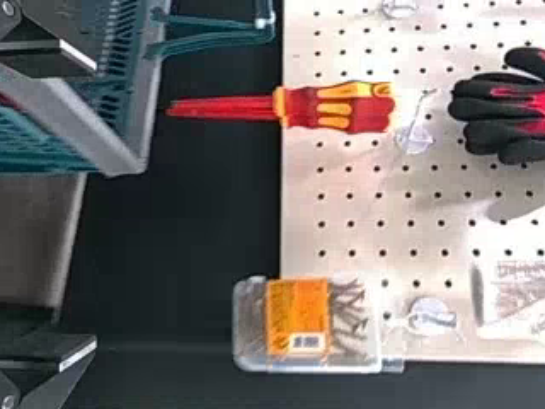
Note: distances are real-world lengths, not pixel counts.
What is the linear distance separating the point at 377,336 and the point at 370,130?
17.5 centimetres

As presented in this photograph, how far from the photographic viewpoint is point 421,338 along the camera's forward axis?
32.5 cm

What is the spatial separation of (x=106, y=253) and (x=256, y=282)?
0.837ft

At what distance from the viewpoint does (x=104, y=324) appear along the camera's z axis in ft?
1.364

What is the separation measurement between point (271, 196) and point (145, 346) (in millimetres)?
217

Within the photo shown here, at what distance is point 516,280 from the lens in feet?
0.809

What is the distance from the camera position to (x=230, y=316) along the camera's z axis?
401mm

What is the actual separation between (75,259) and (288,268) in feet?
0.874

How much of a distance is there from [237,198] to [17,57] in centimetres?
32.4

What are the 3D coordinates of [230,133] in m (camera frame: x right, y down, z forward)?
(-0.052, -0.088, 0.459)

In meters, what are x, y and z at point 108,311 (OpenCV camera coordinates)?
(-0.187, 0.121, 0.420)

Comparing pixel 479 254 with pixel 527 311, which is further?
pixel 479 254

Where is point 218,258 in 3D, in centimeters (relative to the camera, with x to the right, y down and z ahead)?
(-6.1, 6.1, 42.0)

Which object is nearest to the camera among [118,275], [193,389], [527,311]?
[527,311]

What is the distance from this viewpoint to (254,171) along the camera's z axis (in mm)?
445

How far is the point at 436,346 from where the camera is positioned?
0.324m

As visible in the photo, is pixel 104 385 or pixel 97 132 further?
pixel 104 385

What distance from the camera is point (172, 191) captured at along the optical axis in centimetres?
45.3

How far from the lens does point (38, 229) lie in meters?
0.406

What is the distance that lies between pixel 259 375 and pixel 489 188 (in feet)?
0.989

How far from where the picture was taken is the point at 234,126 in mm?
459

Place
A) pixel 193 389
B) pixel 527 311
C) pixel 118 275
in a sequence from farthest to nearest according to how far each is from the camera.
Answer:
pixel 118 275, pixel 193 389, pixel 527 311

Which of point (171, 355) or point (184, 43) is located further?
point (171, 355)
